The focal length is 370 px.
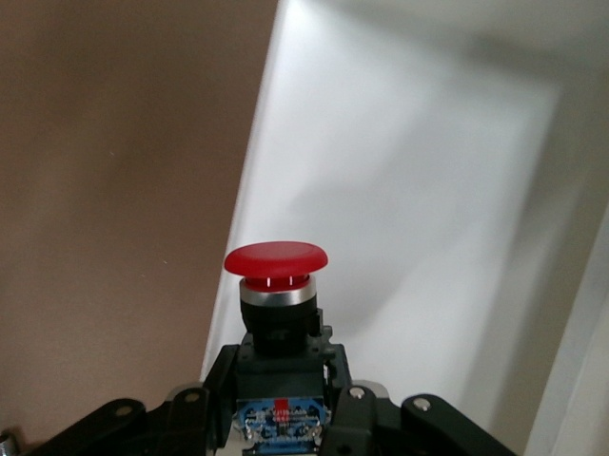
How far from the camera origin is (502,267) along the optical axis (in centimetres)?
20.8

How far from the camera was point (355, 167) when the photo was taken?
0.636 ft

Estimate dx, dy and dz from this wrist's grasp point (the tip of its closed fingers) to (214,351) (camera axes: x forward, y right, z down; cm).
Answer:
(4.1, -4.1, 0.9)

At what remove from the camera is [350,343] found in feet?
0.698

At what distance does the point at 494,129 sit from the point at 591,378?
0.156 meters

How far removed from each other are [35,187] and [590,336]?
0.437m

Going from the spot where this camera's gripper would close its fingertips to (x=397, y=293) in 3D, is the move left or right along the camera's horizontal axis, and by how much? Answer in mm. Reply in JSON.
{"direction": "right", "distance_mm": 62}

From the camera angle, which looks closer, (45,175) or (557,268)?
(557,268)

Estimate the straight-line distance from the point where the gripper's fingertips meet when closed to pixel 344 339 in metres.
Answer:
0.059

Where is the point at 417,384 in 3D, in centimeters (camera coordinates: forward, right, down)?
(22.0, 6.6, 9.3)

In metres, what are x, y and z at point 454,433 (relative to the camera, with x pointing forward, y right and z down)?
(0.095, 0.038, 0.053)

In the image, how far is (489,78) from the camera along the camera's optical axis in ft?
0.624

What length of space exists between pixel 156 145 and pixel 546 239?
307 millimetres

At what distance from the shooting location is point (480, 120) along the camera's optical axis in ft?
0.633

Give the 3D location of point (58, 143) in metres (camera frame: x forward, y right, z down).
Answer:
(0.325, -0.221, -0.076)

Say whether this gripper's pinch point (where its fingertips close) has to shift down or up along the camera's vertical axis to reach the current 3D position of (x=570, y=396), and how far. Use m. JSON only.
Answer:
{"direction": "down", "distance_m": 0.040}

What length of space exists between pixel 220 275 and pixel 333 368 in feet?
0.777

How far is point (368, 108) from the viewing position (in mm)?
189

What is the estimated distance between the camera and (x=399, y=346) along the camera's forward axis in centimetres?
21.5

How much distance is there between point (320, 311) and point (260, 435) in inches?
2.01

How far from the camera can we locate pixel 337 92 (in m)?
0.187

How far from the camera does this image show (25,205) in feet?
1.094

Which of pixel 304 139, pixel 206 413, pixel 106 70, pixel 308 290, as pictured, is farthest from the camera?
pixel 106 70

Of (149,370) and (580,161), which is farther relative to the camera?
(149,370)

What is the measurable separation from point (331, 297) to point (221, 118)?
0.204 m

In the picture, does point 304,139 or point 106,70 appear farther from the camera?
point 106,70

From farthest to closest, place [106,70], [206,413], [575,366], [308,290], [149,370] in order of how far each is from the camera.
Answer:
[149,370] > [106,70] > [575,366] > [308,290] > [206,413]
